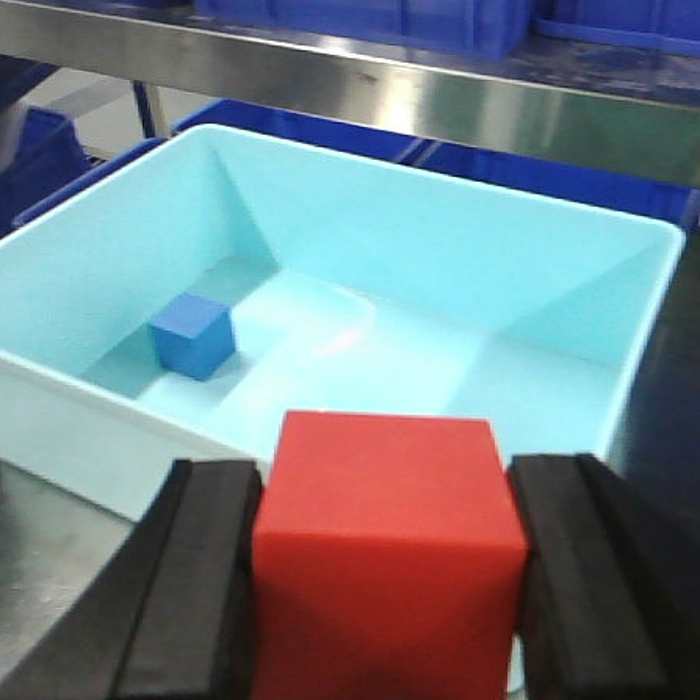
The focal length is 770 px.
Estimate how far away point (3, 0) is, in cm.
76.1
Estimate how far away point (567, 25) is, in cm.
72.1
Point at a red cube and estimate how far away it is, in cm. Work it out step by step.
Pixel: (389, 555)
Opposite edges: (254, 555), (525, 558)
Size in pixels = sqrt((525 - 254)^2 + (558 - 555)^2) = 271 px
Real size: about 3.3 cm
Distance = focal length * real size / size in pixels = 770 * 3.3 / 271 = 9.4 cm
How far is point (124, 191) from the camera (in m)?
0.474
